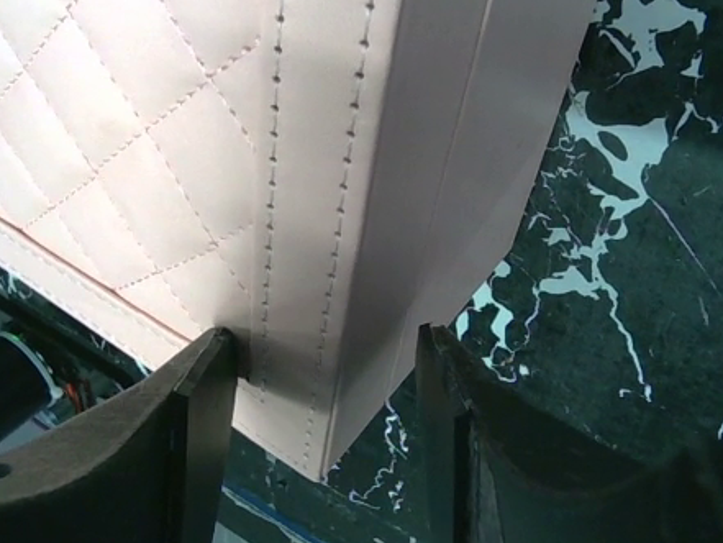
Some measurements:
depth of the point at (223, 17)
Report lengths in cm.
9.6 centimeters.

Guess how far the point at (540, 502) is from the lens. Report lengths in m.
0.051 meters.

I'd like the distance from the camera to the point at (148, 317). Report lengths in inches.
6.0 inches.

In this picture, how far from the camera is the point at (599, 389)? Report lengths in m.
0.240 meters.

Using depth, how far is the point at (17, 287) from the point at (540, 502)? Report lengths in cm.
50.4 centimeters.

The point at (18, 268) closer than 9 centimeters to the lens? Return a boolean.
False

